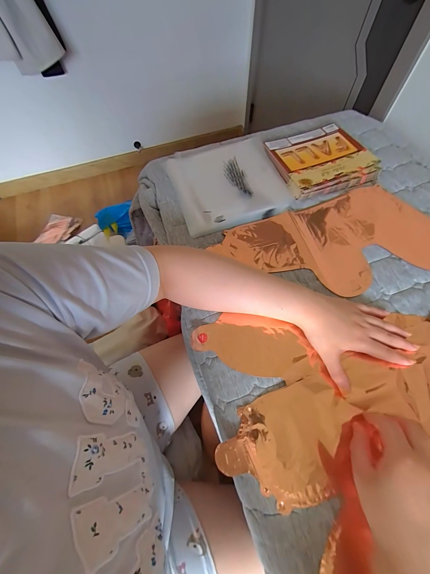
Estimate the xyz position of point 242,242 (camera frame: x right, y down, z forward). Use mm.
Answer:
(51, -83, 464)

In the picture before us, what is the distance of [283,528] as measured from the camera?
0.292m

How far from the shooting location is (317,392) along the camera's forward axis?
34.5 cm

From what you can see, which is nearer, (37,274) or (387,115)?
(37,274)

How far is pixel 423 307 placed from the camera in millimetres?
403

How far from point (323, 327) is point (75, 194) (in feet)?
5.180

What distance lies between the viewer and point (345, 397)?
345 millimetres

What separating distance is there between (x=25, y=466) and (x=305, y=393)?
0.311 metres

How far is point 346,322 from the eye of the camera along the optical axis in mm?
360

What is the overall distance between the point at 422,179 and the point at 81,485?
2.510ft

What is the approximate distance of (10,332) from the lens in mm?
216

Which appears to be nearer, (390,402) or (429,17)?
(390,402)

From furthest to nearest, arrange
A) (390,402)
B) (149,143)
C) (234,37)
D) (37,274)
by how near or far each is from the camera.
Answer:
1. (149,143)
2. (234,37)
3. (390,402)
4. (37,274)

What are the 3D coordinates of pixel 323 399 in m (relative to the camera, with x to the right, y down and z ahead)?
(0.148, 0.154, 0.342)

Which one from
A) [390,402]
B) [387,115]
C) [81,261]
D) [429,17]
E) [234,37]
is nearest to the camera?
[81,261]

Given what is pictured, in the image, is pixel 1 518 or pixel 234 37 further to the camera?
pixel 234 37

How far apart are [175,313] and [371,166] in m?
0.595

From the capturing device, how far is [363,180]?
1.758 ft

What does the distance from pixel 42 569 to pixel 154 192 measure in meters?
0.529

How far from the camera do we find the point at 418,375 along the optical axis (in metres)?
0.357

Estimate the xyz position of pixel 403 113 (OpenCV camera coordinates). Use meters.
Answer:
(0.598, -0.550, 0.792)

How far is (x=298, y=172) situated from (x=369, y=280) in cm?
27.0

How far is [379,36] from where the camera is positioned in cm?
78.3
